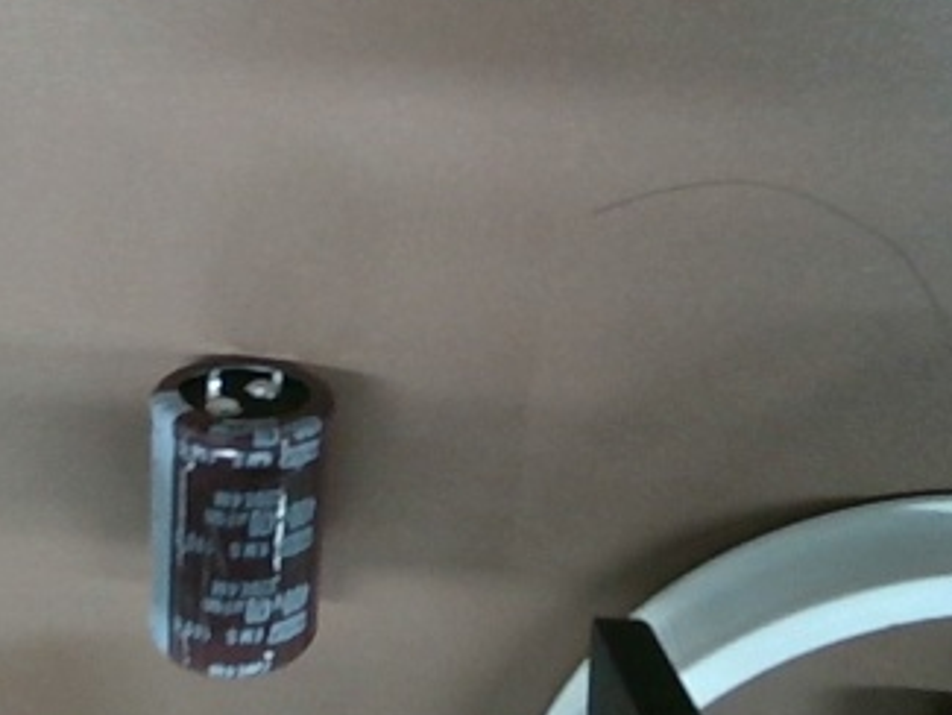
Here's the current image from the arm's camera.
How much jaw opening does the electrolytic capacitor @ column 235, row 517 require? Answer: 27 mm
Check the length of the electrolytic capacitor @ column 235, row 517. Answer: 54 mm
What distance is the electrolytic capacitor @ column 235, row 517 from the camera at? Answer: 179 mm
